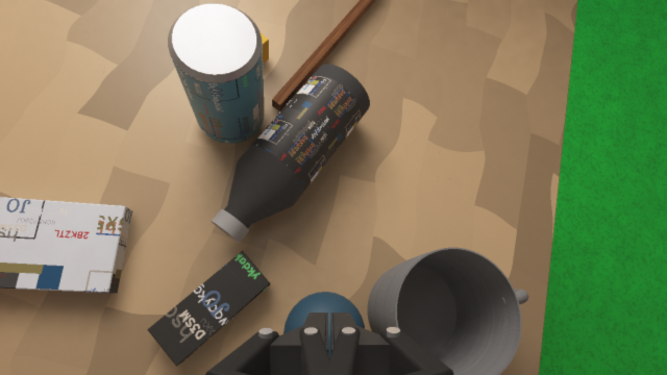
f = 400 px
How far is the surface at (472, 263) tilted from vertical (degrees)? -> 1°.
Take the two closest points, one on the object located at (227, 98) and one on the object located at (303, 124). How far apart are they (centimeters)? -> 1.3 centimeters.
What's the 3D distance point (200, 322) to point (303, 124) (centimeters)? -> 18.3 centimeters.
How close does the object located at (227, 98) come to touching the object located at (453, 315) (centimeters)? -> 18.0 centimeters.
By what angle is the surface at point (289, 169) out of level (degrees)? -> 25°.
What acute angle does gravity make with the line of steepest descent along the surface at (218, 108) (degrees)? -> 0°.
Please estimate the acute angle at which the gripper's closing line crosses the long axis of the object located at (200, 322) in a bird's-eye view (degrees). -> 42°.
